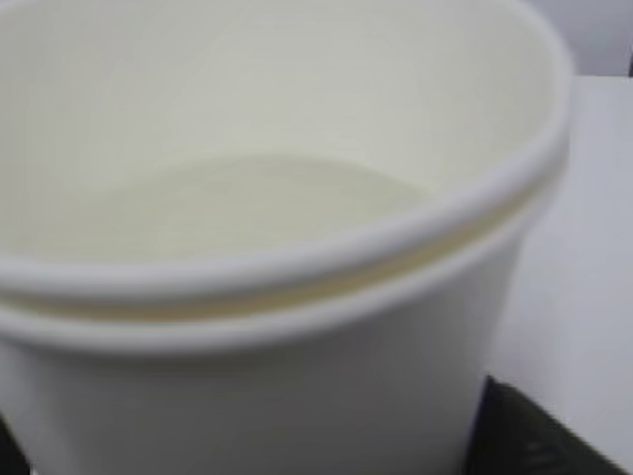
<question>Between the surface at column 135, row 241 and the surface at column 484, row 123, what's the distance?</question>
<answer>Around 5.1 centimeters, point to point.</answer>
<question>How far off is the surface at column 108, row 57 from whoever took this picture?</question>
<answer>The surface at column 108, row 57 sits about 11.5 centimeters away.</answer>
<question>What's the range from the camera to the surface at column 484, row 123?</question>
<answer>That's 10.4 centimeters.</answer>
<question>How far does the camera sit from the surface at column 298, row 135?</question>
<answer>12.5 centimeters, roughly.</answer>
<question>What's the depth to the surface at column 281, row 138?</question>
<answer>I'd estimate 12.6 centimeters.</answer>
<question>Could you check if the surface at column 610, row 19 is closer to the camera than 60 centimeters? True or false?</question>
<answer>True.</answer>
